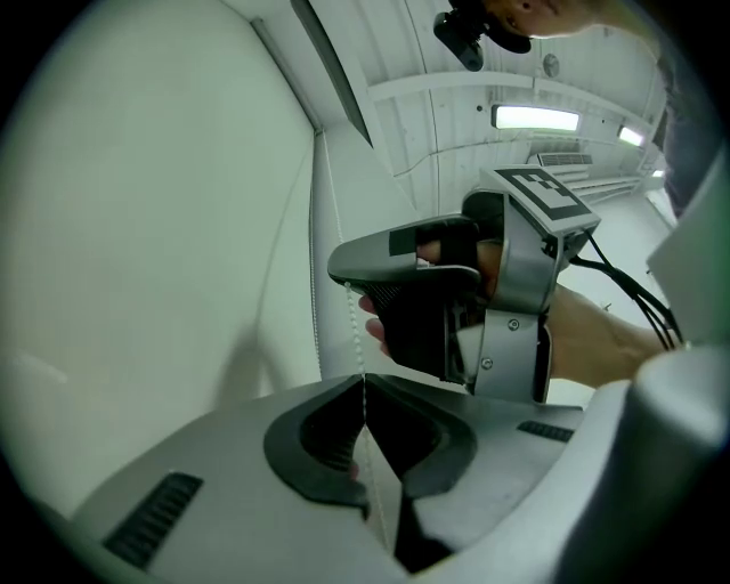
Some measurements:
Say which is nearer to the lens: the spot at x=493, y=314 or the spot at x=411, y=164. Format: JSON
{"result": "spot at x=493, y=314"}
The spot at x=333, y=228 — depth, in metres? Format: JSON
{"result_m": 0.36}
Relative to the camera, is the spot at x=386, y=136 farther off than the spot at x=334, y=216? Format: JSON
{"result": true}
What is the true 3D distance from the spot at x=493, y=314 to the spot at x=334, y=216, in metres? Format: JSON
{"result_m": 0.38}
